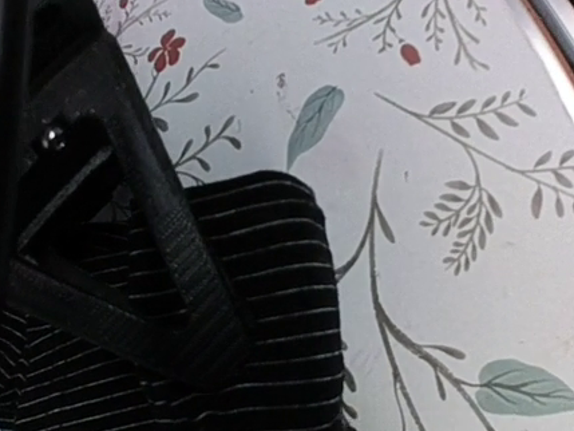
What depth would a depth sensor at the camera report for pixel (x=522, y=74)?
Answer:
11.9 cm
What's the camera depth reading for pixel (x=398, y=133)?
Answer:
12.9 cm
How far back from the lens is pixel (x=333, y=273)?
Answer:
11.9 cm
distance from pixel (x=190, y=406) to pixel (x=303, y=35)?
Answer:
12.1 cm
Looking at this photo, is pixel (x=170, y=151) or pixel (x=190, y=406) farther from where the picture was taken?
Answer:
Pixel (x=170, y=151)
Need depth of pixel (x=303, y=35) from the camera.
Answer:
14.8 cm
